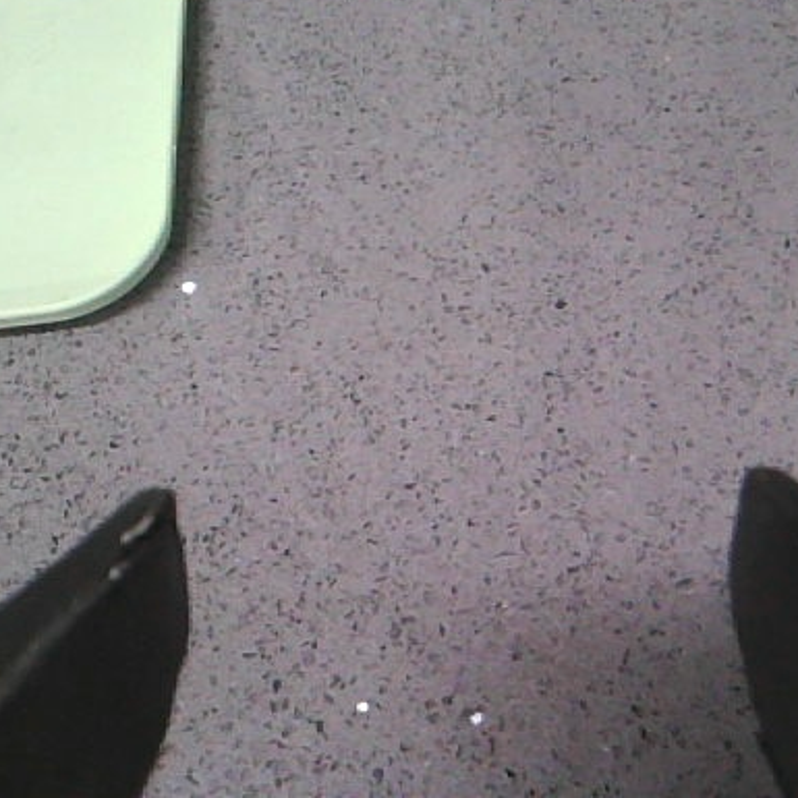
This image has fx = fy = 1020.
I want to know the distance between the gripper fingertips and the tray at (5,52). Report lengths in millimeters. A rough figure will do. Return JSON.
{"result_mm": 344}
